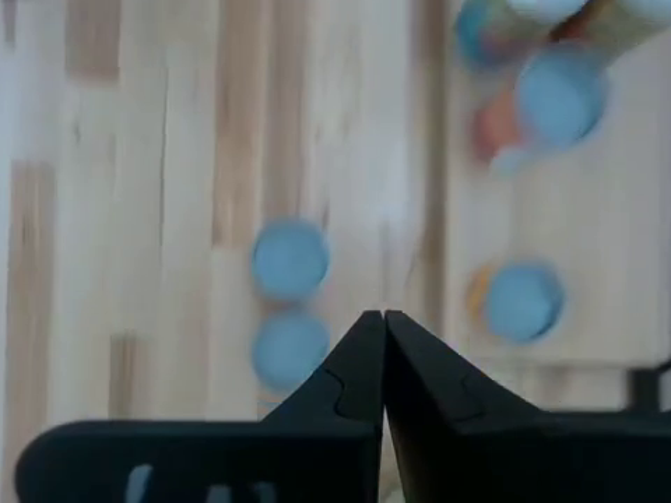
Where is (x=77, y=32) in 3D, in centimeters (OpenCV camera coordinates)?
(-23.0, -19.5, 40.6)

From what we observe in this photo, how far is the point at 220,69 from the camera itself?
41.3 centimetres

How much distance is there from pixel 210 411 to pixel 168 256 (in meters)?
0.144

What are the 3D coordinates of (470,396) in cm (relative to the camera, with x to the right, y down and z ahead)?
(2.0, 2.1, 6.6)

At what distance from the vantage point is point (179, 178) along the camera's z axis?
409 millimetres

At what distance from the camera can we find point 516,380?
0.420 m

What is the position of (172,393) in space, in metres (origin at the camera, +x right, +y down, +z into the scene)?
(-0.145, 0.127, 0.405)

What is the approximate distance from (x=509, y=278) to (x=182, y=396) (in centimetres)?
29.7

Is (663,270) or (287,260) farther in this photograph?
(663,270)

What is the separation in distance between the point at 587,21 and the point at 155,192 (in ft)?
1.220

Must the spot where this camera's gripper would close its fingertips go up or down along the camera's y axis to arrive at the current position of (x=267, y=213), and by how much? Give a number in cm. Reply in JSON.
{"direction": "up", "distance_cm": 5.4}

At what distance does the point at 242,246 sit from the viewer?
0.411 metres

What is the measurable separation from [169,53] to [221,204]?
0.144m

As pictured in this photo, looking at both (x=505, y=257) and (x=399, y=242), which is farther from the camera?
(x=399, y=242)

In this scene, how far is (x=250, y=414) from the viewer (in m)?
0.409

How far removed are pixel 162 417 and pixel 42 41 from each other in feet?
1.150

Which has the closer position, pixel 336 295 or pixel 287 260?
pixel 287 260

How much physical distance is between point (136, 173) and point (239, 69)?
0.435 ft

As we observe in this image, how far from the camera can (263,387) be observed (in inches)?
16.13

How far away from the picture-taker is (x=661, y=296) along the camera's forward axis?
0.389 meters

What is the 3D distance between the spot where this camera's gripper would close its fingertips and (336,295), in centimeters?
30.8

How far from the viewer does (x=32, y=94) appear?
40.2 centimetres

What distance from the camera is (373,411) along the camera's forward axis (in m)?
0.062

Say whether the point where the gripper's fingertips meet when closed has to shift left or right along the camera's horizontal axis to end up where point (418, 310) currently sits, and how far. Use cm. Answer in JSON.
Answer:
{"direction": "right", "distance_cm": 6.5}

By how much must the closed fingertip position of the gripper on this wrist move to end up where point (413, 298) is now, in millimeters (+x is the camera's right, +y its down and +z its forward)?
(60, 24, 311)
